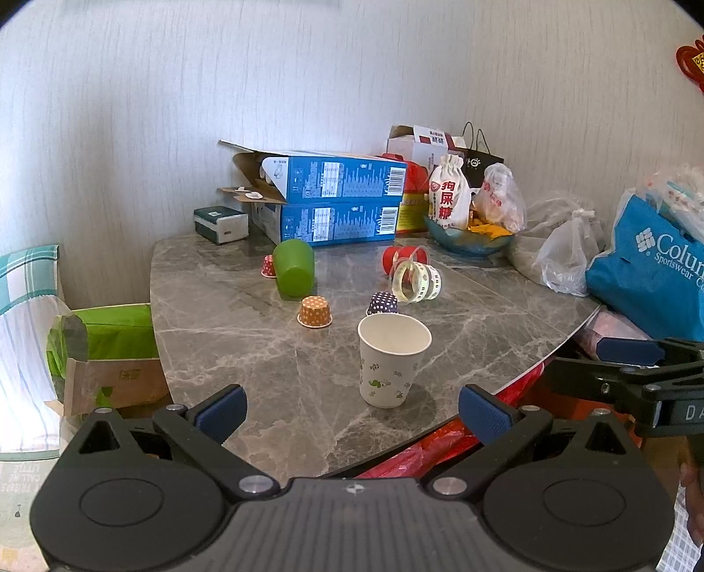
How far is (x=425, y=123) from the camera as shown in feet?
3.34

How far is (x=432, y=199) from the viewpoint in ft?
2.46

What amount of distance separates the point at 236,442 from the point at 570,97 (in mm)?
1253

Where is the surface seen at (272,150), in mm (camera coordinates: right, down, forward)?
(-218, -447, 805)

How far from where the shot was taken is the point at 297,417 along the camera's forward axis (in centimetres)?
30.8

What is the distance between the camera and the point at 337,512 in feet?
0.17

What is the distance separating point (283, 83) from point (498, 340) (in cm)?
81.9

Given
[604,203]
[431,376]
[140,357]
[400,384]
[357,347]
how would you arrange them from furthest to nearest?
[604,203], [140,357], [357,347], [431,376], [400,384]

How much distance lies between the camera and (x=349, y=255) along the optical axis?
2.302 feet

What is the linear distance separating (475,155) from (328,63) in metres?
0.60

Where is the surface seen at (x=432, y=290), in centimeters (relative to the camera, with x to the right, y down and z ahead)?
(13.0, -3.5, 51.6)

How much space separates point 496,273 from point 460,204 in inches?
7.28

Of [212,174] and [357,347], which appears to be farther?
[212,174]

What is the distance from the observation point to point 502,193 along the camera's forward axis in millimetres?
677

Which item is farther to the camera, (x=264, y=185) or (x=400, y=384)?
(x=264, y=185)

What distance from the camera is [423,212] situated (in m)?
0.89

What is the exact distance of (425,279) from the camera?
0.50m

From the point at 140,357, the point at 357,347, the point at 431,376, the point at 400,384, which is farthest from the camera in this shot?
the point at 140,357

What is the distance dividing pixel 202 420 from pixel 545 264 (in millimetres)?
730

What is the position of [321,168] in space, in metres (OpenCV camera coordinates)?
(-0.063, -0.299, 0.634)

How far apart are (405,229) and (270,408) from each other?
2.244 ft

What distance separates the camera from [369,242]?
2.613ft

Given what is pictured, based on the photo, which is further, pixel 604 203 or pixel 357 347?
pixel 604 203
